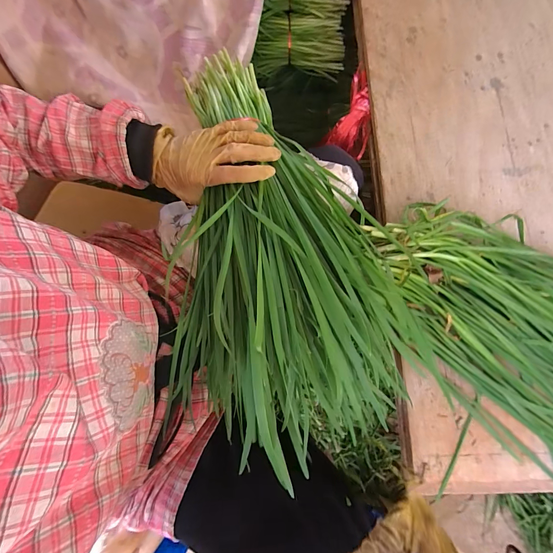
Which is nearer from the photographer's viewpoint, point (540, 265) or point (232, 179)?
point (232, 179)

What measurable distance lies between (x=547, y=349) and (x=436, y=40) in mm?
507

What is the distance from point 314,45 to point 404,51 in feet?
0.69

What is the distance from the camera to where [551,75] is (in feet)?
1.56

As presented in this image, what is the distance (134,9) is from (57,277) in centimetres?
53.2

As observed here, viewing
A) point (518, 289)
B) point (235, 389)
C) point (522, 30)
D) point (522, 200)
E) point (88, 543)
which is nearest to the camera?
point (88, 543)

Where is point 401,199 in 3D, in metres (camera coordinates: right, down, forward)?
(0.184, -0.114, 0.428)

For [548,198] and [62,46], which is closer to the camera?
[548,198]

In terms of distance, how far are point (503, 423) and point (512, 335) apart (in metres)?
0.11

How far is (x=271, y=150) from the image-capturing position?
1.091ft

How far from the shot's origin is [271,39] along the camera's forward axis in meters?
0.60

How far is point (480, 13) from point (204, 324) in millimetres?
691

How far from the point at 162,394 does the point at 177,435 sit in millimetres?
56

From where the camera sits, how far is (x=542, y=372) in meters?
0.36

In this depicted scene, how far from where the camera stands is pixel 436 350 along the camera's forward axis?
1.218ft

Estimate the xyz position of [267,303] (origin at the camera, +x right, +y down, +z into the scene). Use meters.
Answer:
(-0.008, 0.027, 0.284)

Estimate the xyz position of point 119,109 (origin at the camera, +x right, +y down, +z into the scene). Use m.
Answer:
(-0.181, -0.192, 0.335)

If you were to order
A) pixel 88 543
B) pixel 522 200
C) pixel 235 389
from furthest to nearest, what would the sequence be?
pixel 522 200 → pixel 235 389 → pixel 88 543

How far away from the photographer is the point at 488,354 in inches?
14.47

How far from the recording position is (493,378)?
36.5cm

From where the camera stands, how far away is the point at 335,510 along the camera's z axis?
0.35 meters

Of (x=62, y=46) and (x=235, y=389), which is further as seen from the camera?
(x=62, y=46)

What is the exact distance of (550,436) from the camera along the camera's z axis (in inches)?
13.91
